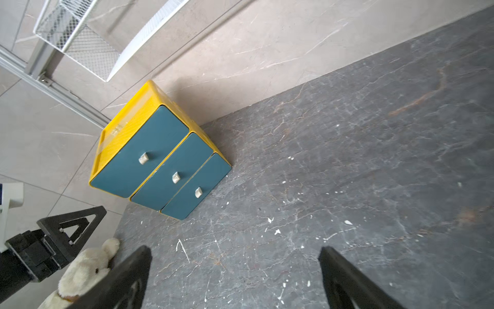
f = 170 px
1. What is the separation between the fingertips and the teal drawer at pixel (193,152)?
The separation between the fingertips and the teal drawer at pixel (193,152) measures 28.8 centimetres.
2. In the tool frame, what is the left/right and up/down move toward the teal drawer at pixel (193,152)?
The alignment correction needed for the teal drawer at pixel (193,152) in the gripper's frame is 9.7 centimetres to the left and 7.0 centimetres down.
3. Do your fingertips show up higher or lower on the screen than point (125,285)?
The fingertips are higher in the photo.
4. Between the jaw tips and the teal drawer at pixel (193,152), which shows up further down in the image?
In the image, the jaw tips appear further down.
